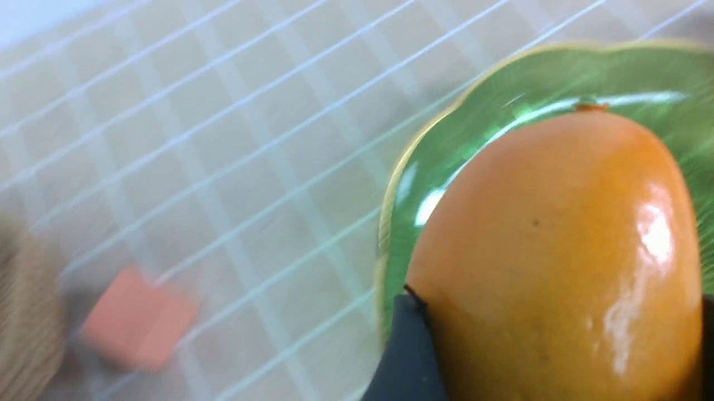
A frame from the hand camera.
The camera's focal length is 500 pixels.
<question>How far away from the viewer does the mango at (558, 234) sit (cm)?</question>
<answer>About 8.7cm from the camera.</answer>
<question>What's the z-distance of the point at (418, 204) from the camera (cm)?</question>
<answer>I'd estimate 26.7cm.</answer>
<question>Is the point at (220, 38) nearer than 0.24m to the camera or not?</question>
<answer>no</answer>
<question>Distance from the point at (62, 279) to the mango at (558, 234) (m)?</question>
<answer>That's roughly 0.309m.</answer>
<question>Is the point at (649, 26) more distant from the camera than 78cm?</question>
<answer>no</answer>
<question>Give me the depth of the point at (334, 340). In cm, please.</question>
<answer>Approximately 27.9cm.</answer>
